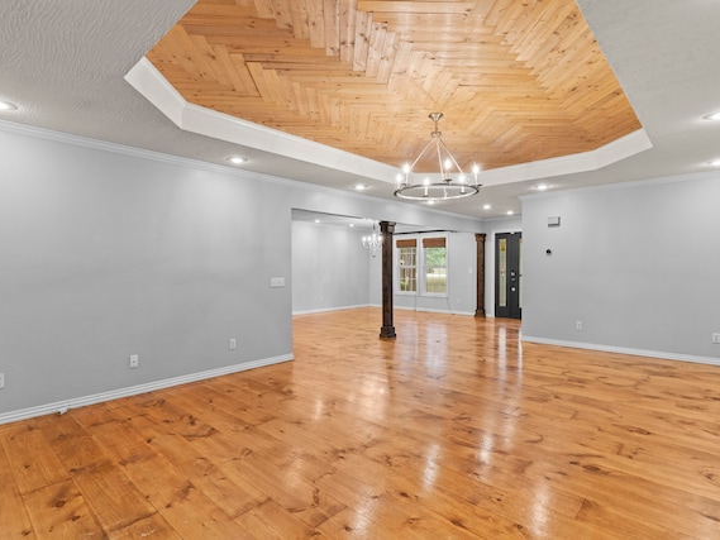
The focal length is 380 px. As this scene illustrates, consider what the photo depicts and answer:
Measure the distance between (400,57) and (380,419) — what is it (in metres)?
2.90

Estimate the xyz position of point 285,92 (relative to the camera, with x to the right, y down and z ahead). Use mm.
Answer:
(-638, -1509, 3222)

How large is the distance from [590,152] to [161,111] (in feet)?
16.5

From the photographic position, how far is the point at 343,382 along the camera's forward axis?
4.44 m

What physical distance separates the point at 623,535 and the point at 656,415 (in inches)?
82.1

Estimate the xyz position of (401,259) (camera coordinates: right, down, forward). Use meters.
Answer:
(1.34, -0.33, 12.24)

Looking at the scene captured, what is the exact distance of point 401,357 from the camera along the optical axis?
570cm

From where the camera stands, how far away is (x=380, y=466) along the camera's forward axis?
254cm

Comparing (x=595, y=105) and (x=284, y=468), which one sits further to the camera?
(x=595, y=105)

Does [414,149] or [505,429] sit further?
[414,149]

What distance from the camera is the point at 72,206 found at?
11.8 ft

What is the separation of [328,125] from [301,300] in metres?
7.37

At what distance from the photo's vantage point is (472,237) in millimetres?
10618

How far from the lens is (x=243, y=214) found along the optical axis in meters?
4.94

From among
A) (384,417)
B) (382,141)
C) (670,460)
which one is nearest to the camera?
(670,460)

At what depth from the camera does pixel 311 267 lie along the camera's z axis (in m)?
11.1

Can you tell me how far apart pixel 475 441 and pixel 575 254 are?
186 inches

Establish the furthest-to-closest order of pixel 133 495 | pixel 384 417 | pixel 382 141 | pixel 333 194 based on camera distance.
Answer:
1. pixel 333 194
2. pixel 382 141
3. pixel 384 417
4. pixel 133 495

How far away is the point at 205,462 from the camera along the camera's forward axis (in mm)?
2589

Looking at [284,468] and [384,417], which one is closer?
[284,468]

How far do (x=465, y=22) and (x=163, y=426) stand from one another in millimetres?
3733

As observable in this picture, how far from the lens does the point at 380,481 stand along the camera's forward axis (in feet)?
7.74

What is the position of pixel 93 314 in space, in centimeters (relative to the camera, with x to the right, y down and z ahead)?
(-263, 43, 370)
